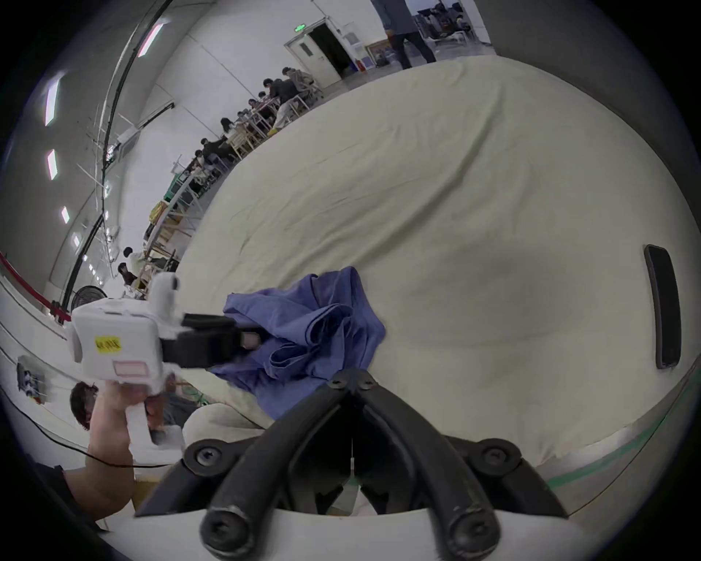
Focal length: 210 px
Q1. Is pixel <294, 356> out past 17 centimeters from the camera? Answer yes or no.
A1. Yes

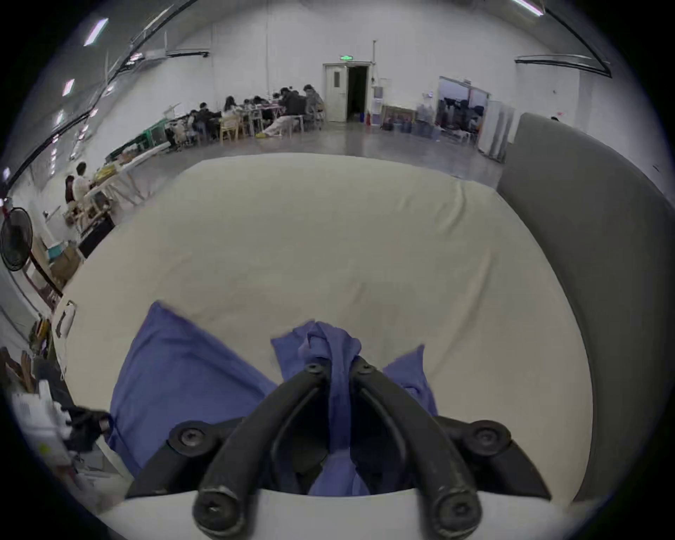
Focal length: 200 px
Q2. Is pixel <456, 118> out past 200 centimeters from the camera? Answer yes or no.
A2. Yes

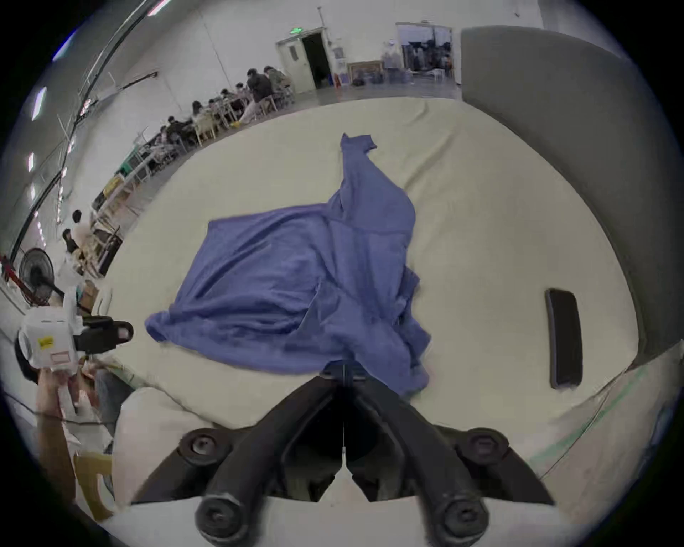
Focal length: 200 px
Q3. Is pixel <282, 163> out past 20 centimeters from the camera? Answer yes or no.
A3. Yes

